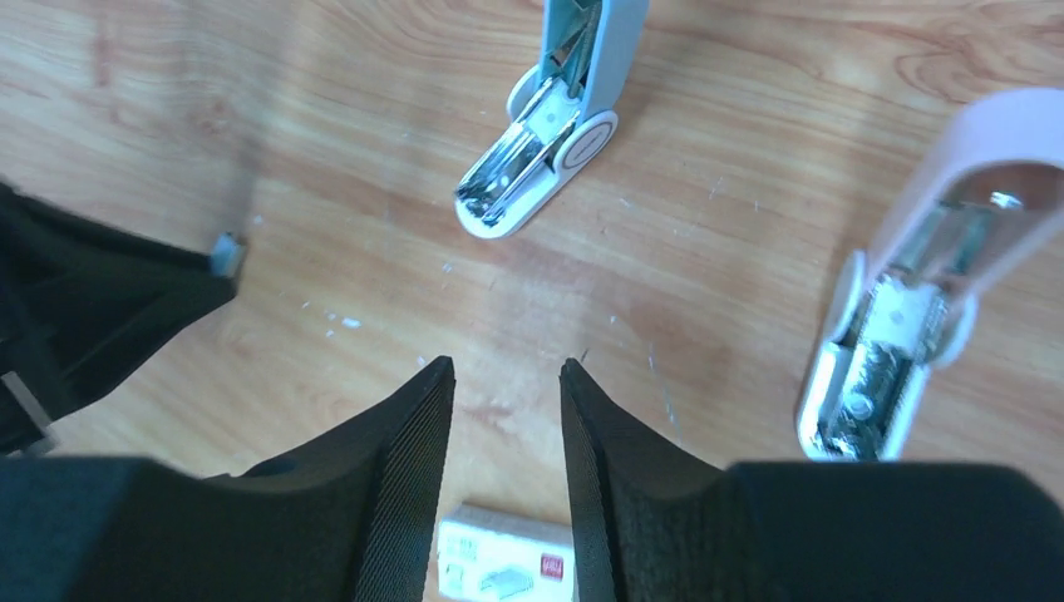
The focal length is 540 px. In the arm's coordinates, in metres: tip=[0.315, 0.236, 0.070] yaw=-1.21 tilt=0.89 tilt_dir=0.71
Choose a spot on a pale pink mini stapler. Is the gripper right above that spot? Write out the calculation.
Pale pink mini stapler: at (976, 212)
Where the gripper would land: (567, 345)
Offset right in the picture ≈ 0.103 m
Offset up in the picture ≈ 0.038 m
Picture right, in the arm's axes = (cos(yaw), sin(yaw)) = (cos(-1.21), sin(-1.21)) = (0.353, -0.936)
Picture up, in the arm's axes = (-sin(yaw), cos(yaw)) = (0.936, 0.353)
Move = offset right × picture right + offset up × picture up = 0.103 × (0.353, -0.936) + 0.038 × (0.936, 0.353) = (0.072, -0.083) m
Goal = tip + move = (0.315, 0.236) + (0.072, -0.083) = (0.387, 0.153) m
Length of the move = √(0.072² + (-0.083)²) = 0.110 m
Lined up (within 0.02 m)? 0.110 ≥ 0.02, so no
